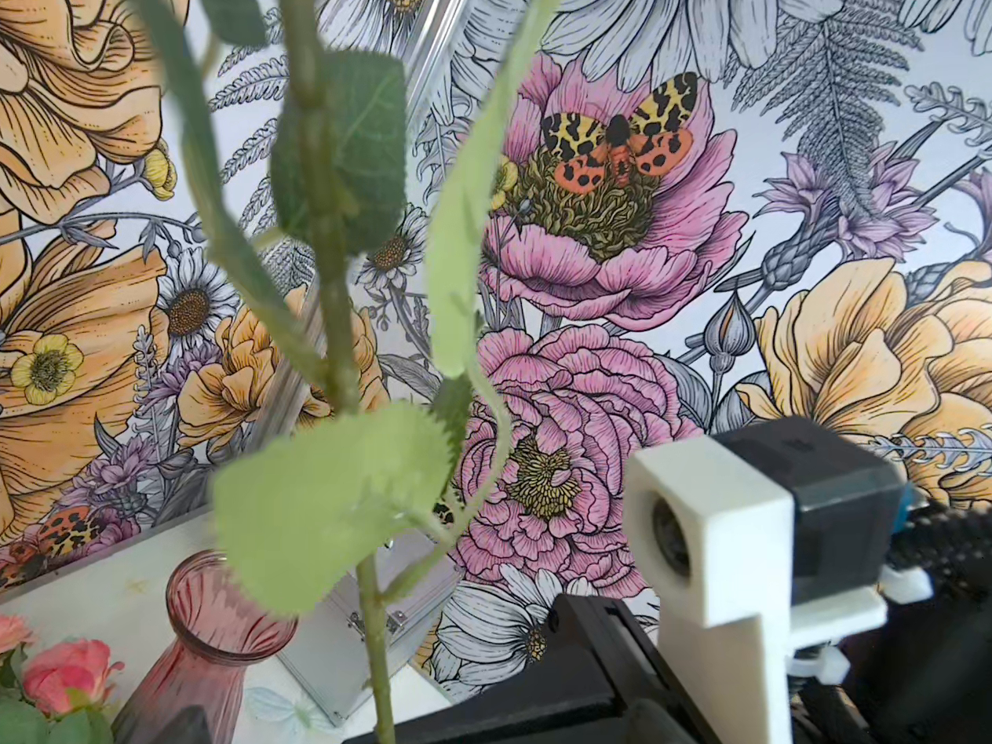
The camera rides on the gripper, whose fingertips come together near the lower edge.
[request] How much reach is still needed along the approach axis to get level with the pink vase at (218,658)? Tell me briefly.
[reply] Close to 20.2 centimeters.
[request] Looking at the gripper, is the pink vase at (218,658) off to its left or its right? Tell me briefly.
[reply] Left!
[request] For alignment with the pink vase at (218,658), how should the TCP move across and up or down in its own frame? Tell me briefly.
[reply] It's 14.3 centimeters to the left and 20.7 centimeters down.
